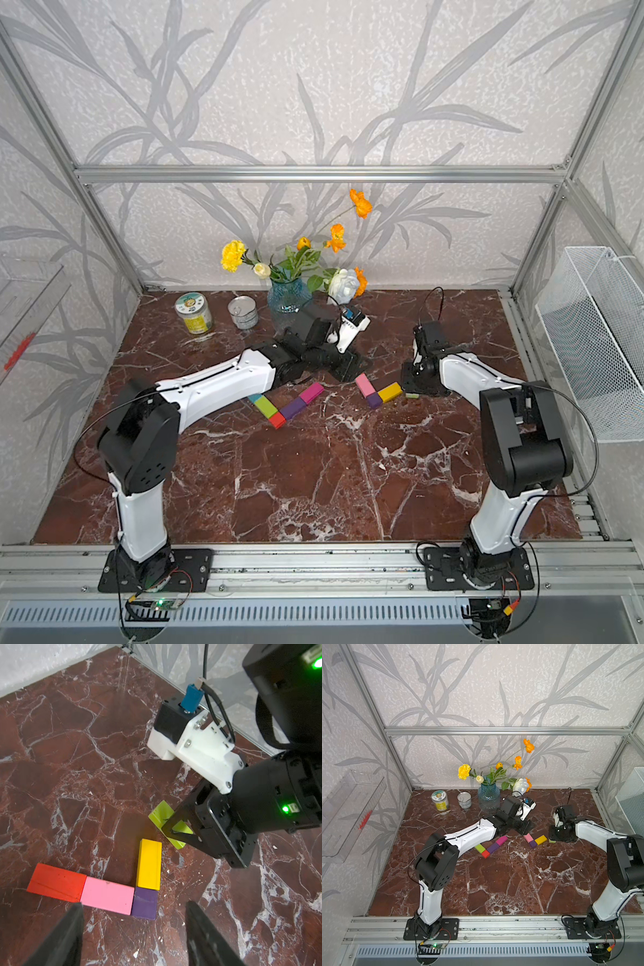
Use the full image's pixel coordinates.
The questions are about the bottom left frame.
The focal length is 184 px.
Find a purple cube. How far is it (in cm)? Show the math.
Location: (145, 903)
Opposite edges: (132, 901), (157, 905)
Size in pixels = sqrt((157 - 132)^2 + (905 - 901)^2) = 25 px
Physical size: about 3.0 cm
Distance from the camera = focal length * physical size / size in pixels = 184 * 3.0 / 25 = 22.1 cm
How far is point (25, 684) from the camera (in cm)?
35.3
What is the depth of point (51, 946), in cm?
6.7
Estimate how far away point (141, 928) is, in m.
0.223
